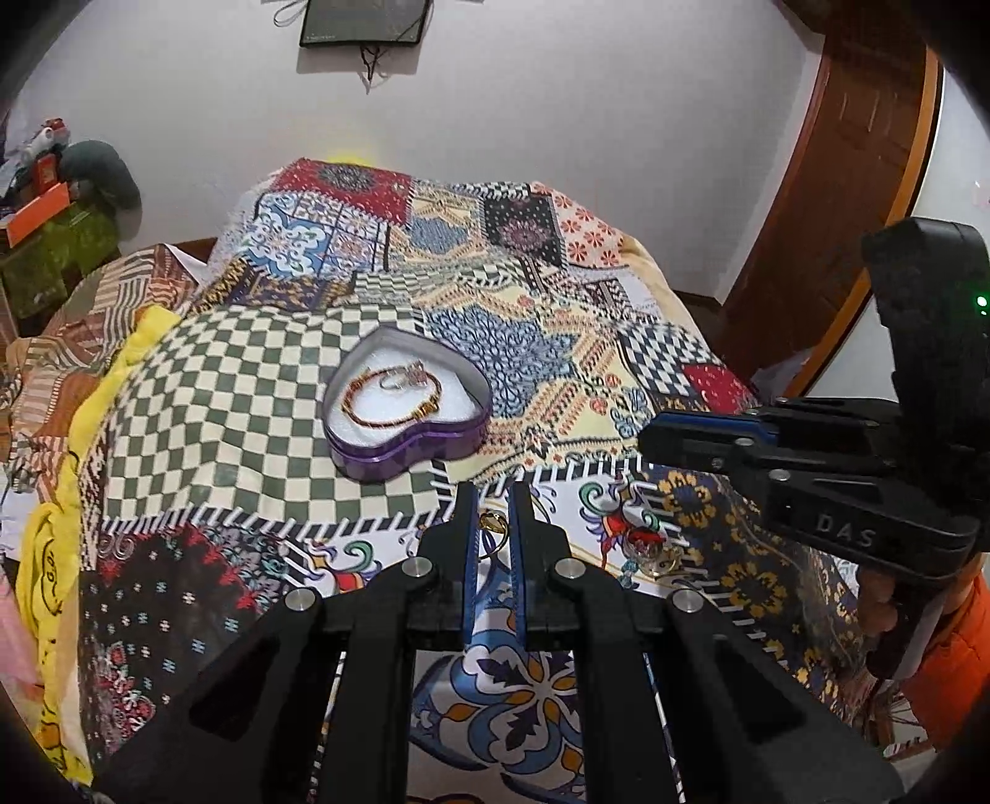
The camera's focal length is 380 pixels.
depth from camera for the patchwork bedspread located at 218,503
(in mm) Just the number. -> 155
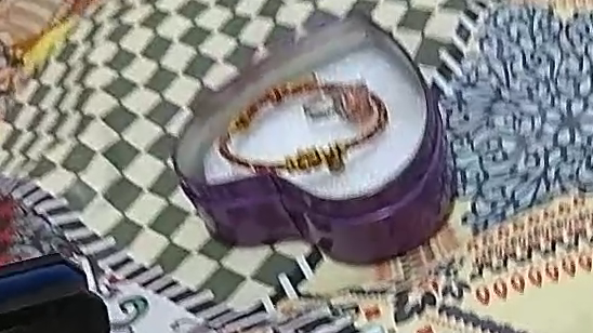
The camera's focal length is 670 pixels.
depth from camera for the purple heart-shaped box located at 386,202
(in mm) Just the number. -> 210
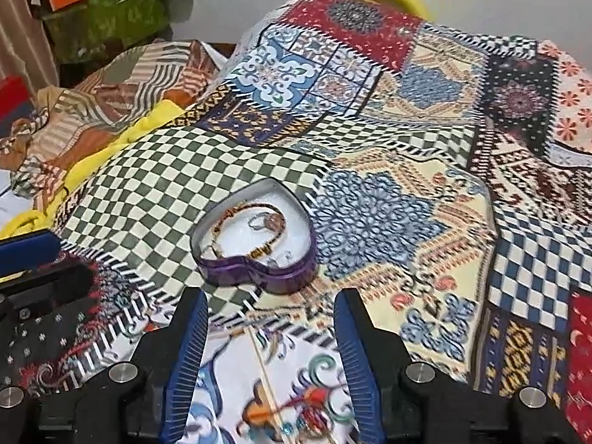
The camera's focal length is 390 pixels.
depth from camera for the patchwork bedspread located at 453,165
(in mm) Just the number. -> 378
